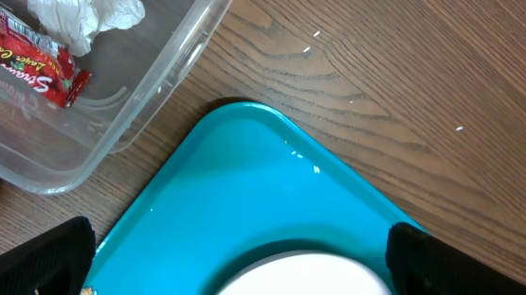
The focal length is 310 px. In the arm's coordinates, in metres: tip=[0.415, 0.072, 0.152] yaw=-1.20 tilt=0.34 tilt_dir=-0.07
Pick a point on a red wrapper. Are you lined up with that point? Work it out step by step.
Red wrapper: at (25, 50)
Going straight down, the gripper lands at: (210, 139)
Offset right in the image ≈ -0.117 m
Offset up in the image ≈ 0.065 m
Image right, in the arm's axes = (cos(yaw), sin(yaw)) = (cos(-1.20), sin(-1.20)) = (0.362, -0.932)
Image up, in the arm's axes = (-sin(yaw), cos(yaw)) = (0.932, 0.362)
Move = offset right × image right + offset up × image up = -0.117 × (0.362, -0.932) + 0.065 × (0.932, 0.362) = (0.018, 0.133) m
Target = tip + move = (0.415, 0.072) + (0.018, 0.133) = (0.433, 0.205) m
Distance to move = √(0.018² + 0.133²) = 0.134 m
Lined up (within 0.02 m)? 0.134 ≥ 0.02, so no
